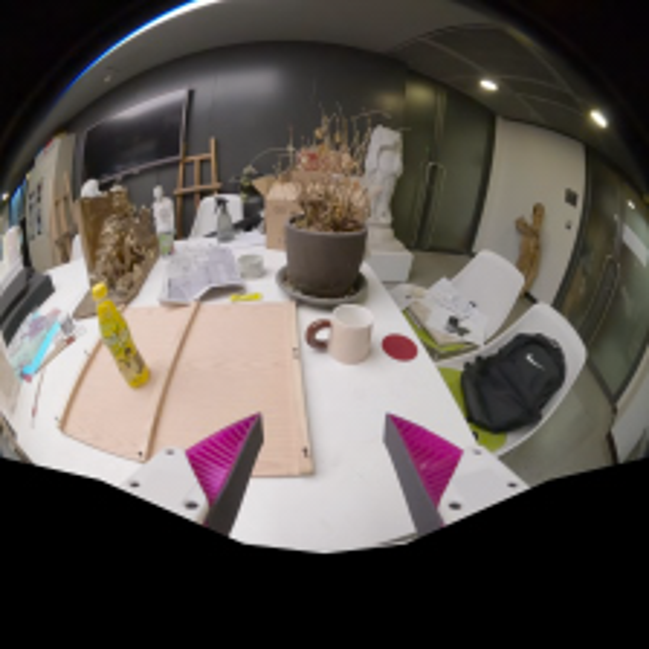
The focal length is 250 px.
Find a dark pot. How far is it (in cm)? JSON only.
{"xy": [320, 265], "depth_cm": 62.7}
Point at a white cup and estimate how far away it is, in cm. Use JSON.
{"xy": [349, 340], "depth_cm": 49.9}
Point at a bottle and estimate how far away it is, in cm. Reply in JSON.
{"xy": [114, 328], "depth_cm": 32.6}
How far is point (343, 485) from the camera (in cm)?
32.6
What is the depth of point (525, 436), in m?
0.61
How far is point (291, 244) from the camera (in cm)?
63.5
